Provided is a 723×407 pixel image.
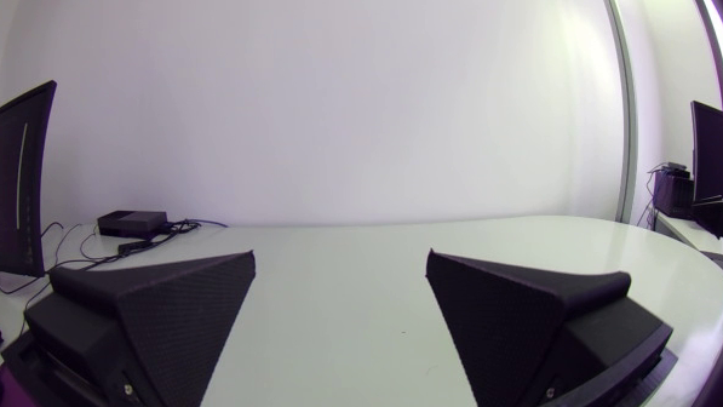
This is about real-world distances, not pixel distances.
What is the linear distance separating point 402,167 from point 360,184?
0.13 meters

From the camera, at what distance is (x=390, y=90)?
2.407ft

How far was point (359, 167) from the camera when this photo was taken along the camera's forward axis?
779 millimetres

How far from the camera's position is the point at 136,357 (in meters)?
0.04

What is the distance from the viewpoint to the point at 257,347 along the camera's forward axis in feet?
0.99

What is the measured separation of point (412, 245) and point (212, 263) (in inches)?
24.21

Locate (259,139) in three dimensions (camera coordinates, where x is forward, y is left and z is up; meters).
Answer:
(0.726, 0.286, 0.178)

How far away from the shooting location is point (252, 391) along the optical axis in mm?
228

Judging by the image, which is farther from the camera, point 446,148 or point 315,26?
point 446,148

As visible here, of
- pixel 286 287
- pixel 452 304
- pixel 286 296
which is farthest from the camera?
pixel 286 287

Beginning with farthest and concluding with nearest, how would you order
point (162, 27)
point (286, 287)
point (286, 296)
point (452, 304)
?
point (162, 27) > point (286, 287) > point (286, 296) > point (452, 304)

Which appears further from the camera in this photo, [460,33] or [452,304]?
[460,33]

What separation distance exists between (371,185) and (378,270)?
1.048 ft

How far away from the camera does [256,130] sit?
0.72 metres

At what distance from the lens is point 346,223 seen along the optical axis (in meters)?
0.82

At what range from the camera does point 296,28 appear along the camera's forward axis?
0.66 m

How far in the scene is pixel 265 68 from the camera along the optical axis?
2.216 ft

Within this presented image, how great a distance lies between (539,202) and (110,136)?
158.8 cm

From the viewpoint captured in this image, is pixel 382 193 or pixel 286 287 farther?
pixel 382 193

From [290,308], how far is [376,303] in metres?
0.14

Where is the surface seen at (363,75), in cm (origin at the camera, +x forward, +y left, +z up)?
(71.5, -1.2, 35.7)

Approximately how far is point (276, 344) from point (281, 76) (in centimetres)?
66.6

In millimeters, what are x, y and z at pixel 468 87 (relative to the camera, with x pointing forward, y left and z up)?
(755, -337, 350)
